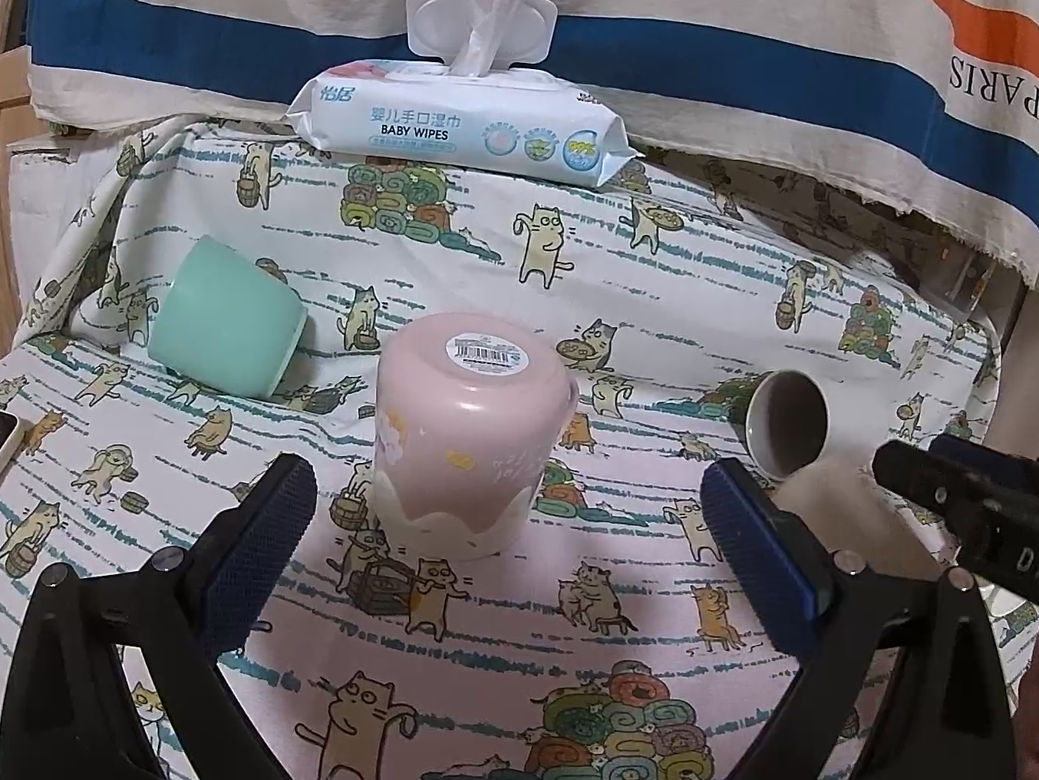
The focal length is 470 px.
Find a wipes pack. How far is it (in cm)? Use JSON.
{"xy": [475, 110], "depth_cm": 25.6}
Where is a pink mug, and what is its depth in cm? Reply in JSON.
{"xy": [475, 398], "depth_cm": 17.2}
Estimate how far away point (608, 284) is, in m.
0.299
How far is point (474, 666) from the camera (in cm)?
15.0
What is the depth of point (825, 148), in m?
0.283
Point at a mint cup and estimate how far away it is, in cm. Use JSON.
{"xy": [228, 325], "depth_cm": 24.7}
